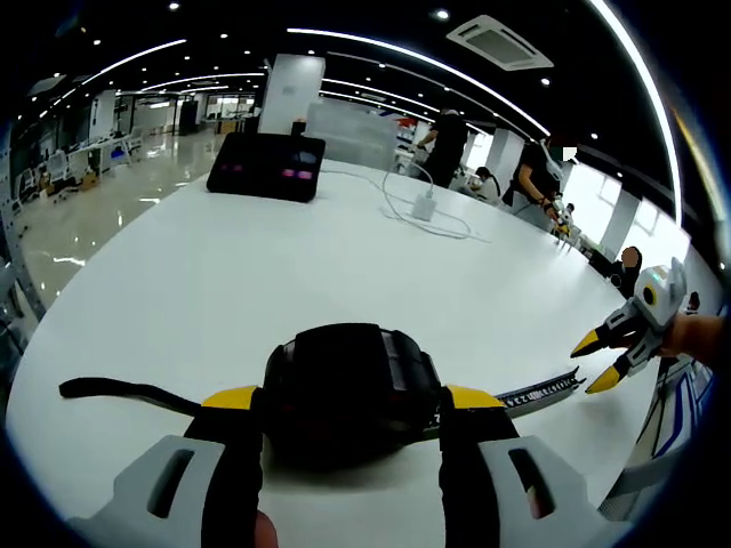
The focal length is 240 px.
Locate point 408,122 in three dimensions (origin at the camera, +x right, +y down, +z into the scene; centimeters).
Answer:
(128.1, -402.3, 524.1)

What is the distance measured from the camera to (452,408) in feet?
0.271

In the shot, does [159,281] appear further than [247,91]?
No

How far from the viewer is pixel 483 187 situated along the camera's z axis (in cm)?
292.7

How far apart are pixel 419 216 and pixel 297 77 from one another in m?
4.228

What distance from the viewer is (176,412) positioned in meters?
0.103

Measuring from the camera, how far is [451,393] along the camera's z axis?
0.304 feet

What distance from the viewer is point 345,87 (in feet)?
15.810

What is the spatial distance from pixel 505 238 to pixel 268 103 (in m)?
4.256

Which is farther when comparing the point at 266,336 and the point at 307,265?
the point at 307,265

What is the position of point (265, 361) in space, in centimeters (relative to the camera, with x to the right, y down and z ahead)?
(-6.9, 6.2, 16.2)

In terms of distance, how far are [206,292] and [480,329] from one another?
0.979 ft

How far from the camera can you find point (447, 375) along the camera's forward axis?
0.190m

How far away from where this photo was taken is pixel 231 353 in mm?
158

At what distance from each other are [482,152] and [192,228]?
687.1cm

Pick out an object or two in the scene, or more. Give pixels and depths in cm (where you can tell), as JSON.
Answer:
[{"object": "black strap", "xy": [112, 392]}, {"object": "tape measure case", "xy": [348, 370], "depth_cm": 7.8}]

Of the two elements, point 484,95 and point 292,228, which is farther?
point 484,95

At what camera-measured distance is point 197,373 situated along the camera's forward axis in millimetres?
133
